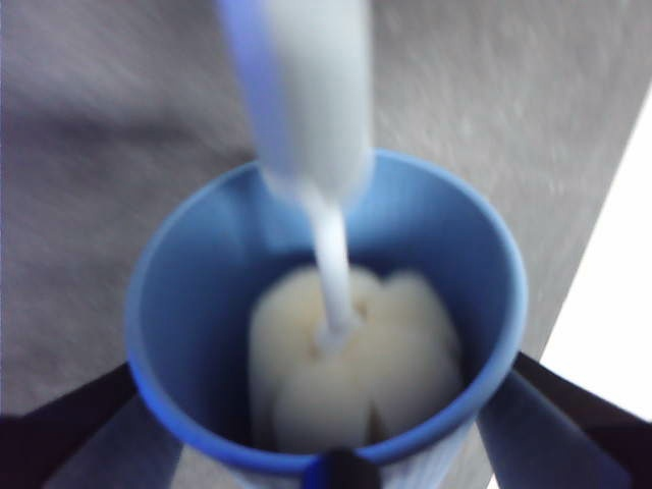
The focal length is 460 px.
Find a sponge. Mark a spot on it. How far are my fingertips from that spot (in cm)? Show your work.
Where the fingertips would meet: at (333, 331), depth ≈ 13.4 cm
Sponge: at (351, 357), depth ≈ 11.0 cm
Ahead = object depth − fingertip depth = 11.0 − 13.4 = -2.4 cm
Right of the fingertips ≈ 0.4 cm
Down from the fingertips ≈ 0.1 cm
Distance = √(ahead² + right² + down²) = √((-2.4)² + 0.4² + 0.1²) = 2.4 cm
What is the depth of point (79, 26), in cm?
13.1
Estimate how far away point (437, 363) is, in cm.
11.0
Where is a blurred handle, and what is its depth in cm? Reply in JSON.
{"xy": [301, 92], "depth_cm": 8.8}
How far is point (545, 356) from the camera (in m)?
0.70
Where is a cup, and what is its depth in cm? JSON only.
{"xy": [205, 307], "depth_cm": 11.1}
